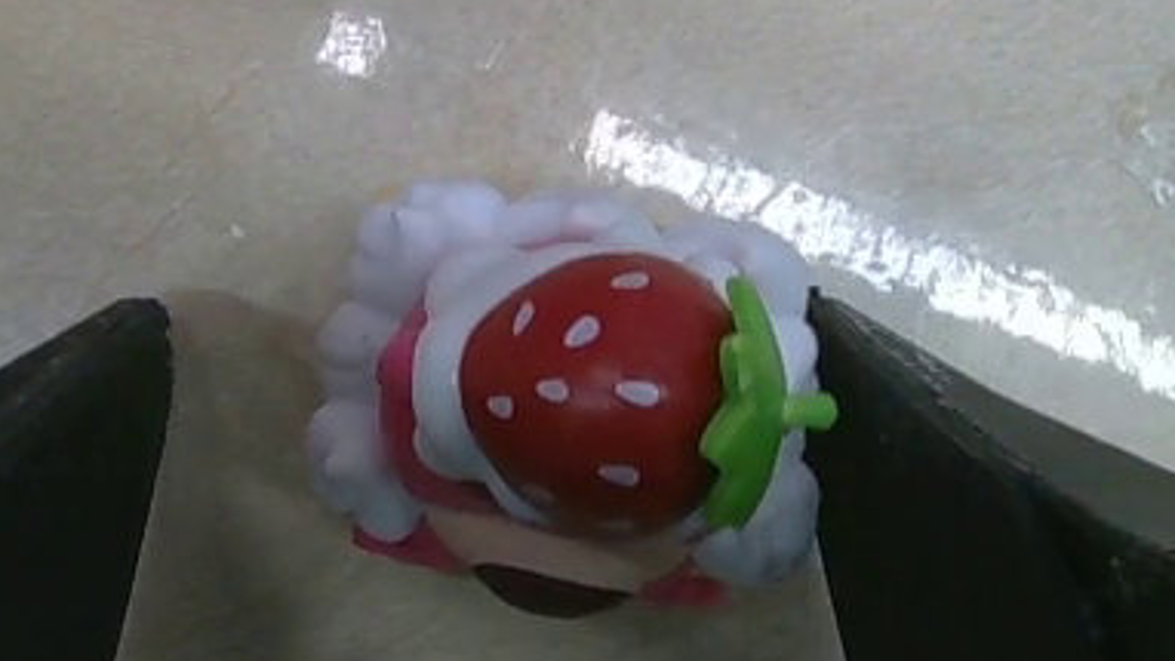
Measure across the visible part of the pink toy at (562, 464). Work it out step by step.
True size ~ 4.7 cm
Opposite edges: (540, 613), (603, 194)
Apparent size = sqrt((603 - 540)**2 + (613 - 194)**2) = 424 px
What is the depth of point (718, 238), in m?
0.14
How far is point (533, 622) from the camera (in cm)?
15.0
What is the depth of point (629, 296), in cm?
11.3
